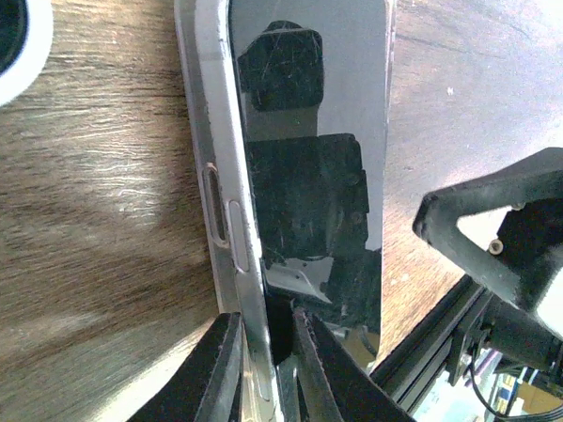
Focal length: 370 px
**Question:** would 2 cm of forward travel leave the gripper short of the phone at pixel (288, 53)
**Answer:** No.

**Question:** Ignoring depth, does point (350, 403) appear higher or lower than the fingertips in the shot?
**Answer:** Lower.

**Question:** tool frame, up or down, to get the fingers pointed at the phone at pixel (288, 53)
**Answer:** Up.

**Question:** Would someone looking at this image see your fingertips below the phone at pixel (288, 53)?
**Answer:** Yes.

